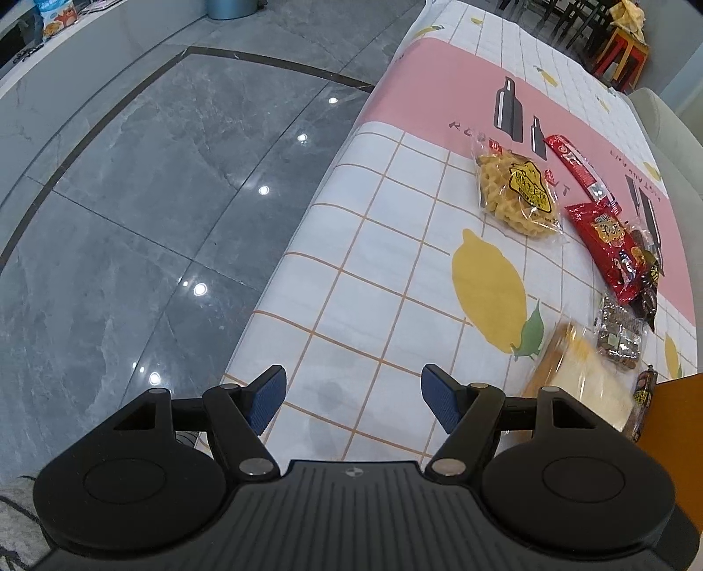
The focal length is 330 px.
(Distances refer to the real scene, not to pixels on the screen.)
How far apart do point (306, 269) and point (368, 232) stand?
0.055 meters

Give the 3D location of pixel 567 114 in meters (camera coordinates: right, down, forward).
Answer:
(0.350, -0.296, 0.391)

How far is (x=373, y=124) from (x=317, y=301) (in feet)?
0.615

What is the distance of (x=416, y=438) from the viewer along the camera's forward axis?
19.5cm

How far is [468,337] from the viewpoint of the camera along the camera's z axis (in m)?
0.225

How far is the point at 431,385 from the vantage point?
0.128m

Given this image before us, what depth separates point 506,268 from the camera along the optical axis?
25.1 centimetres

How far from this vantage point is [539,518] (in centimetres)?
4.2

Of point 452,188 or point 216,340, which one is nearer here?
point 452,188

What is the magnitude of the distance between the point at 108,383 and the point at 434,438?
2.021 ft

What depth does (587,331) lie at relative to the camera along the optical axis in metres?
0.247

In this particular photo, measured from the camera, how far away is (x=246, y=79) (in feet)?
2.723

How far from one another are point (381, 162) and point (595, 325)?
251mm

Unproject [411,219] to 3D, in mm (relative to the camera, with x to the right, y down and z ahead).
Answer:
(45, -59, 251)

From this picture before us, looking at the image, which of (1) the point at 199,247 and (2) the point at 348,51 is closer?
(1) the point at 199,247

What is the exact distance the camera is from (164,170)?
672mm

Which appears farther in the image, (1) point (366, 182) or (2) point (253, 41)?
(2) point (253, 41)

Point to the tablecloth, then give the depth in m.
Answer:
[396,272], 0.233 m
